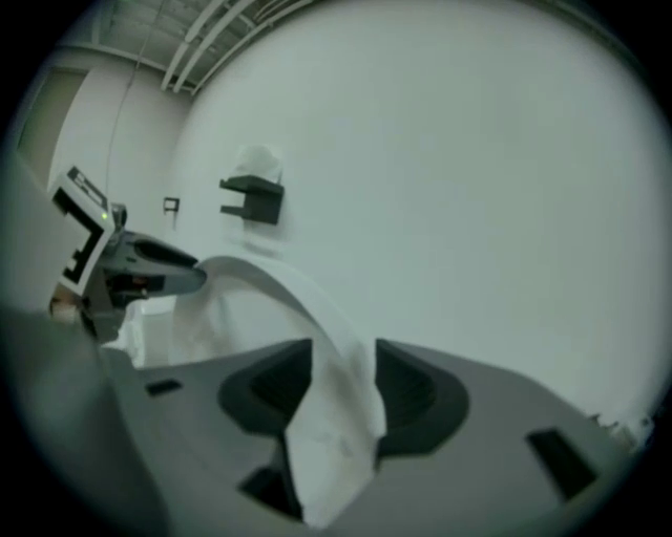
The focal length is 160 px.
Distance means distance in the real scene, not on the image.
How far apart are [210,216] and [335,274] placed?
62.3 centimetres

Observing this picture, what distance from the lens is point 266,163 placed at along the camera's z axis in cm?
33.0

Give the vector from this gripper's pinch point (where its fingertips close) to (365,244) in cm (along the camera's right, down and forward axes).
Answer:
(5.5, -8.9, 17.7)

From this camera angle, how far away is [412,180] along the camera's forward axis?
0.24 m

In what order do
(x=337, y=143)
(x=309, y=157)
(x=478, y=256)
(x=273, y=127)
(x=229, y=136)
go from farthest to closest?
(x=229, y=136)
(x=273, y=127)
(x=309, y=157)
(x=337, y=143)
(x=478, y=256)

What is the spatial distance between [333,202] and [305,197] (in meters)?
0.07

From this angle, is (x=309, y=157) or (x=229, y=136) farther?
(x=229, y=136)

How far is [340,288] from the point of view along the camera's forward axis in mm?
313

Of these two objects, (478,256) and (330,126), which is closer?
(478,256)

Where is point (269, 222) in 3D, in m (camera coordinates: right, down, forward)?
(-0.180, -0.106, 0.376)

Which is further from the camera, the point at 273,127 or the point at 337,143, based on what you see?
the point at 273,127

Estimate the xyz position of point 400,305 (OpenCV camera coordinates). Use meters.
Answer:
(0.109, 0.074, 0.266)

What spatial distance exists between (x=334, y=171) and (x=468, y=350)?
17.03 inches

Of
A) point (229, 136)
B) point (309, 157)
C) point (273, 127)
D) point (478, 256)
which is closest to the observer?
point (478, 256)

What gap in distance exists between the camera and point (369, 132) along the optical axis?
258 mm

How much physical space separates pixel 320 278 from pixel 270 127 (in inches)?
18.85

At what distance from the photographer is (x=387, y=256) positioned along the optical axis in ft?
0.88

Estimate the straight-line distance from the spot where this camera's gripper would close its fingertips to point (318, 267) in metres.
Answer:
0.23

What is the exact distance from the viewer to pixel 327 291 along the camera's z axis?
328 mm

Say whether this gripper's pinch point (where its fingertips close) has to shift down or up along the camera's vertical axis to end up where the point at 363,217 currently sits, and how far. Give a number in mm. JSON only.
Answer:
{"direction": "up", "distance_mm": 139}

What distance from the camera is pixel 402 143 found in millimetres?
236

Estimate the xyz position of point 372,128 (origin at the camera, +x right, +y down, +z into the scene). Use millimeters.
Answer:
(65, -272, 254)

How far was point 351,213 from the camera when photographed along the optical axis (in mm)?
290

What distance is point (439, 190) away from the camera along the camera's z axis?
222 millimetres

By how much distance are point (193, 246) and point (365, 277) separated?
2.976ft

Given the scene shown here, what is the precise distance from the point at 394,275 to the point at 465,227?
0.474 feet

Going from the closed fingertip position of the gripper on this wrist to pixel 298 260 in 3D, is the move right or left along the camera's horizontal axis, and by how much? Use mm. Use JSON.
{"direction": "left", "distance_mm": 86}
